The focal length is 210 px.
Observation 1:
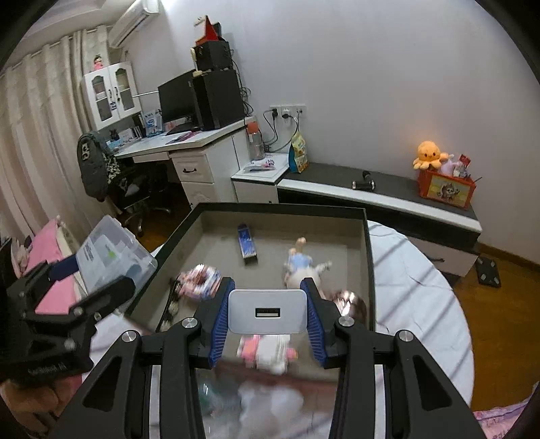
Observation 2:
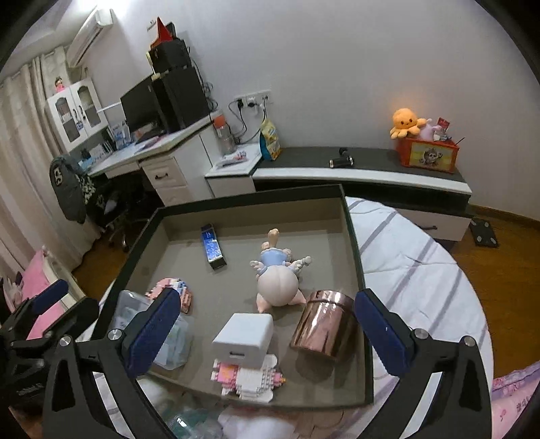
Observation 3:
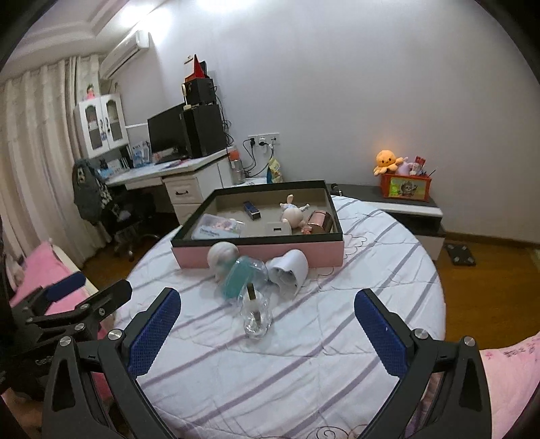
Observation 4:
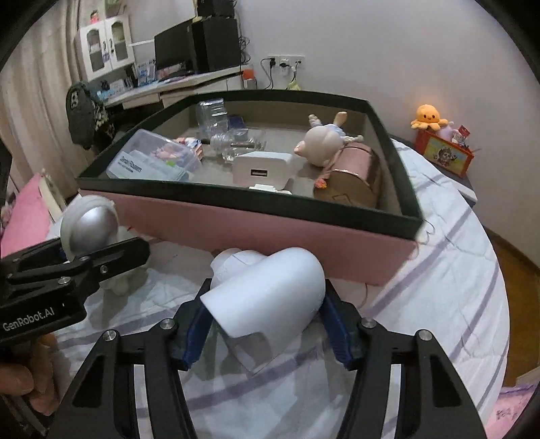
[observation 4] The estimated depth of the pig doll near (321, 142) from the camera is 17.1 cm.
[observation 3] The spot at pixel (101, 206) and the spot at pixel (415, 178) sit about 232.8 cm from each other.
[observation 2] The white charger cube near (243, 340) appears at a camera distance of 14.2 cm.
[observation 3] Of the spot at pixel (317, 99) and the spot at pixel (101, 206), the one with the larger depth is the spot at pixel (101, 206).
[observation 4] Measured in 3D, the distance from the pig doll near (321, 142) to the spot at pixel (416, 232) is 12.3 cm.
